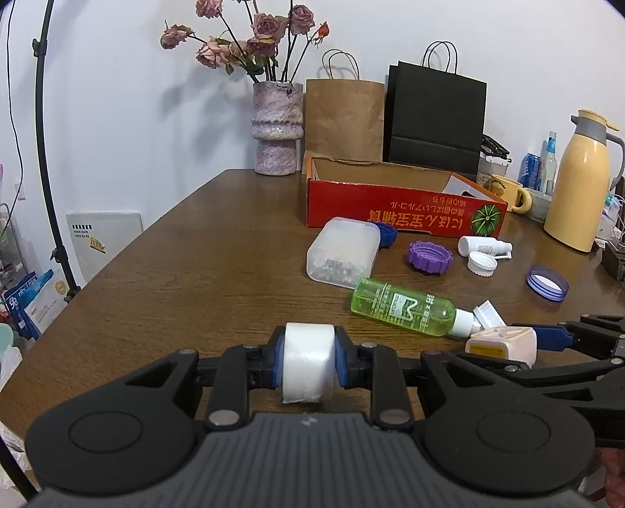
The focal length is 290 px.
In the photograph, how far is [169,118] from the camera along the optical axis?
747mm

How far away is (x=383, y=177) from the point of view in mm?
607

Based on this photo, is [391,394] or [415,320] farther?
[415,320]

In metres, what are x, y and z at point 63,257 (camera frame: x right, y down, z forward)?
(-0.680, -0.009, 0.587)

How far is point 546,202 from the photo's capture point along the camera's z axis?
548mm

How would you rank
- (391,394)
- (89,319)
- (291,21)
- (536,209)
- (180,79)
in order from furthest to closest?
1. (180,79)
2. (536,209)
3. (291,21)
4. (89,319)
5. (391,394)

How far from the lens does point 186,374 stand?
0.080 metres

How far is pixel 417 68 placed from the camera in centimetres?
57.4

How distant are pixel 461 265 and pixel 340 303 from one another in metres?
0.191

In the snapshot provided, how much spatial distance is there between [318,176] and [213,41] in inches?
15.45

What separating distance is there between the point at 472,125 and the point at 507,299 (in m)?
0.555

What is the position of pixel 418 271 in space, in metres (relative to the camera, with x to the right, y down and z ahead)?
(0.126, 0.013, 0.326)

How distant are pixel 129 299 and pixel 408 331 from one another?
26.6cm

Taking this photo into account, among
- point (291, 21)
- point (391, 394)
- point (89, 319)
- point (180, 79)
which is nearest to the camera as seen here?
point (391, 394)

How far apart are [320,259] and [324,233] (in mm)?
32

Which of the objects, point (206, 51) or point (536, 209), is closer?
point (206, 51)

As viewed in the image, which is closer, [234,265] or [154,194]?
[234,265]

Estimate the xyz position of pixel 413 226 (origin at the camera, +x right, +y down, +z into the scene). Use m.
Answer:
(0.154, -0.052, 0.419)

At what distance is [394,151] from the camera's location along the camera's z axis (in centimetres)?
67.2

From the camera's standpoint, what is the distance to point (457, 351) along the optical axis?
0.213 metres

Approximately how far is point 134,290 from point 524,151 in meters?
1.088

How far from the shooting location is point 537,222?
58.1 centimetres

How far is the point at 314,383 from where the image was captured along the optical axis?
125 millimetres
